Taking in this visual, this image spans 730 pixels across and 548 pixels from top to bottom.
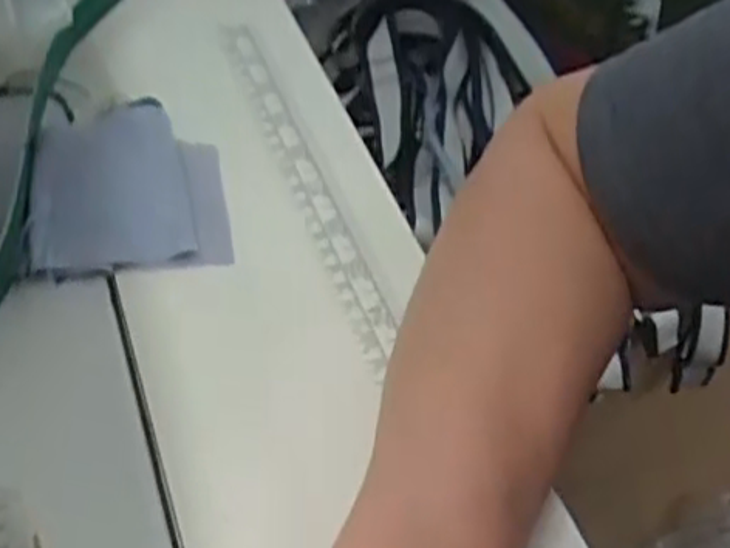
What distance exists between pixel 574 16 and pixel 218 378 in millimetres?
481

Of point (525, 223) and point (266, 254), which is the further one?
point (266, 254)

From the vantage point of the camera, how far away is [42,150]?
411 mm

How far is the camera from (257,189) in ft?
1.376

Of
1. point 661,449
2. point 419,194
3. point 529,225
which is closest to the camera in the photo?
point 529,225

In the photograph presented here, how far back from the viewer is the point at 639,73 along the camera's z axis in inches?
12.87

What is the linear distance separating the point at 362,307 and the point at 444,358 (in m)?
0.065

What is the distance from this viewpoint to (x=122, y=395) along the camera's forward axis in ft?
1.173

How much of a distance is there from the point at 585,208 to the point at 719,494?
937 millimetres

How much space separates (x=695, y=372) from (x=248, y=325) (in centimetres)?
53.5

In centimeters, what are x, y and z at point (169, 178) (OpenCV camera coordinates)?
(-8.0, -3.9, 40.5)

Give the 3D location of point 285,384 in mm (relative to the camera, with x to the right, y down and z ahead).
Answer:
(-29, 41, 361)

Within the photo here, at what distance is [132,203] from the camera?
395 millimetres

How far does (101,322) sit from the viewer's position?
14.41 inches

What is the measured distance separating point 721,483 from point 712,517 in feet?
0.156

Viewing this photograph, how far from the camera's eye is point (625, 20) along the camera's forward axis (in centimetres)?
70.7

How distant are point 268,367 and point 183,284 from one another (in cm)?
4.9

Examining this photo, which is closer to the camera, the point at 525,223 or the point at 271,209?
the point at 525,223

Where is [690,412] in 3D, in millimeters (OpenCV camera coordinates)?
(348, 148, 1037)

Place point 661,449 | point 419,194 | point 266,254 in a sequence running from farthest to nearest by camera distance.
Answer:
point 661,449 → point 419,194 → point 266,254

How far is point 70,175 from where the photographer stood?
399mm

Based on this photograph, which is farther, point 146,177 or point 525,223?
point 146,177

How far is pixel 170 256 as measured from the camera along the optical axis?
38.6 cm
